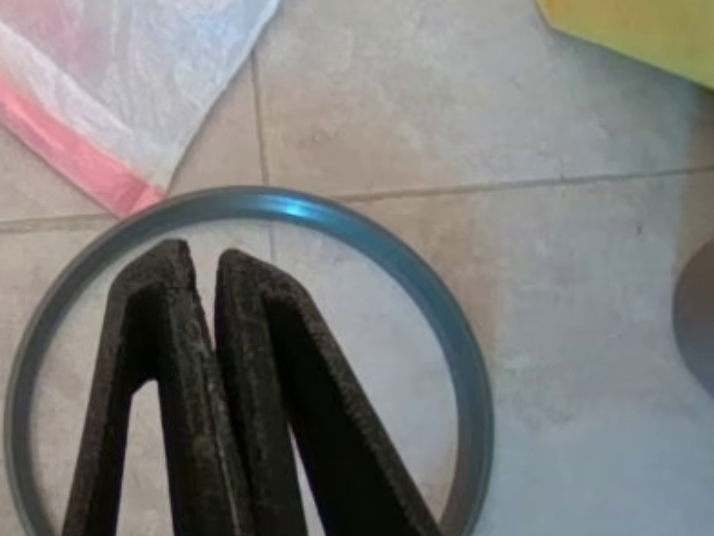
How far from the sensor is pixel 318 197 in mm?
643

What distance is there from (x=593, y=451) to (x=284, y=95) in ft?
0.835

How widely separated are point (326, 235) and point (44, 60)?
0.181 meters

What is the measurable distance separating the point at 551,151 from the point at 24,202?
0.290 meters

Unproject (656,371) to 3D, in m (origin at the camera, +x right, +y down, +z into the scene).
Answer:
(0.157, 0.057, 0.661)

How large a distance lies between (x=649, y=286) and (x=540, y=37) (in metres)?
0.149

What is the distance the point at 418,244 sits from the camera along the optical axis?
64.8 cm

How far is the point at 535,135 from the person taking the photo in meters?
0.667

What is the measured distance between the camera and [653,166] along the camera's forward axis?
676 mm

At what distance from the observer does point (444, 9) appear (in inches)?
26.33

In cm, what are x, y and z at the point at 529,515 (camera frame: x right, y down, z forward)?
(8.9, 13.2, 63.7)

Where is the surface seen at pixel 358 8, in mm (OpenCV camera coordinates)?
(-2, -143, 661)

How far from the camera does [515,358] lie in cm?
64.8

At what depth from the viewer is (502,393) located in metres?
0.644

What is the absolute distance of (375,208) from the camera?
2.124 feet

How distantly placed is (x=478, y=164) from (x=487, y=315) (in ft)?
0.272

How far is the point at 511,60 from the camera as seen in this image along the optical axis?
671 mm
